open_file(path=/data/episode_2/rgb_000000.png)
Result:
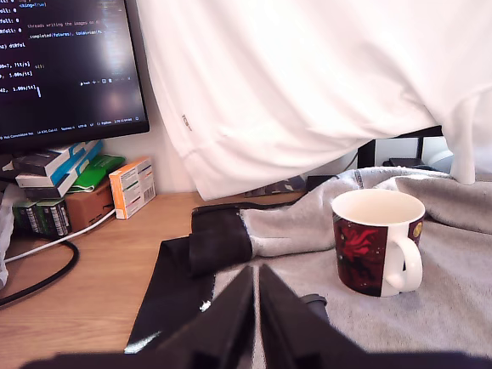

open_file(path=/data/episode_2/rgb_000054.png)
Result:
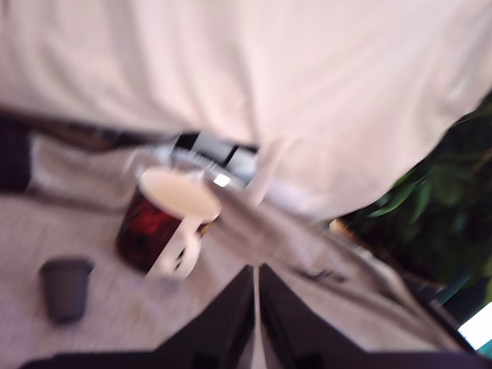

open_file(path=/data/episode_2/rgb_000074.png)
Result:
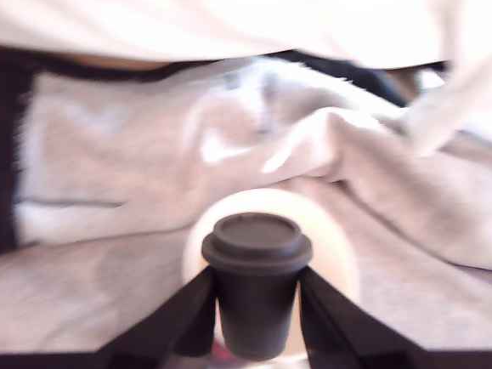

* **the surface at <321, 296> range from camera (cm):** 10
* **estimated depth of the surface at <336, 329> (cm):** 9
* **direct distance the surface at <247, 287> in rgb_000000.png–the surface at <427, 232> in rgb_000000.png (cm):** 43
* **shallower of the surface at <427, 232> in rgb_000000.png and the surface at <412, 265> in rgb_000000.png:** surface at <412, 265> in rgb_000000.png
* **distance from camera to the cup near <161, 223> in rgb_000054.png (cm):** 32
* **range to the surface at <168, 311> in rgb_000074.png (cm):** 10
